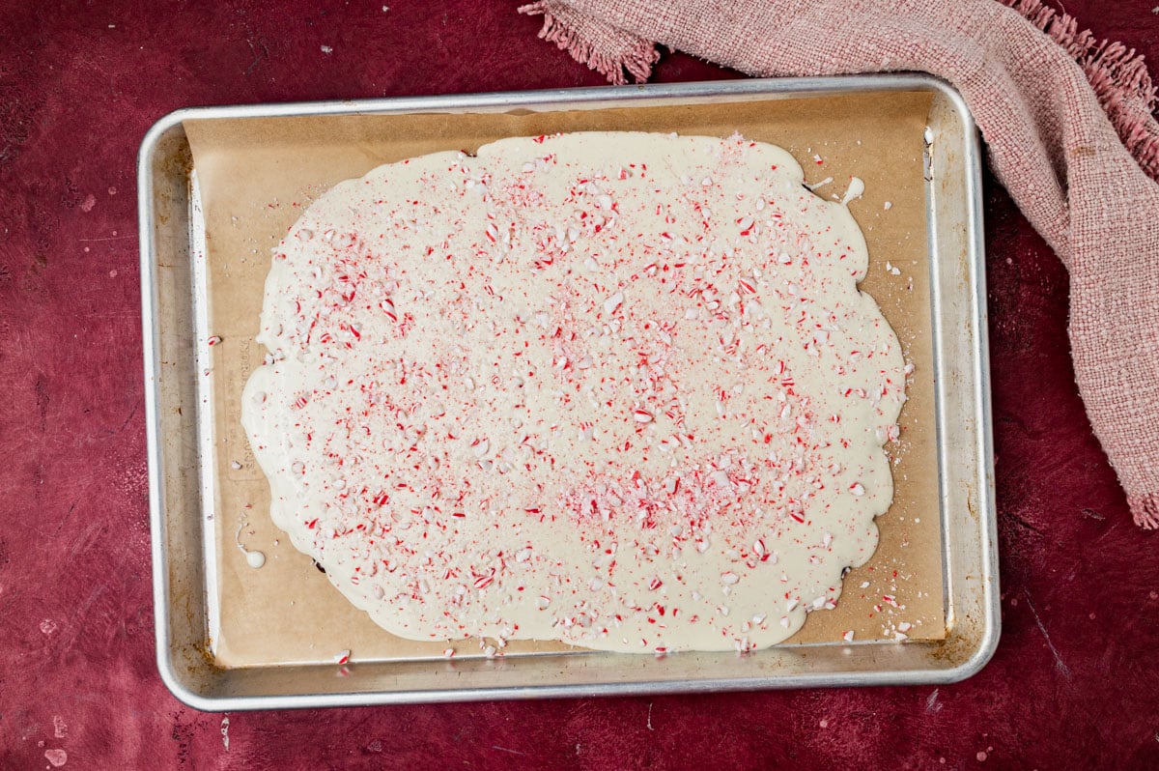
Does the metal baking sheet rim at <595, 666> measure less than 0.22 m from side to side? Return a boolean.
False
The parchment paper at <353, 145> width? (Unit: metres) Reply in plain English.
Roughly 0.396 m.
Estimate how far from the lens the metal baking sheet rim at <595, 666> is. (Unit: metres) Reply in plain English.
0.471 m or so.
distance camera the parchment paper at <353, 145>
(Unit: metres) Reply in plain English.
Approximately 0.473 m.
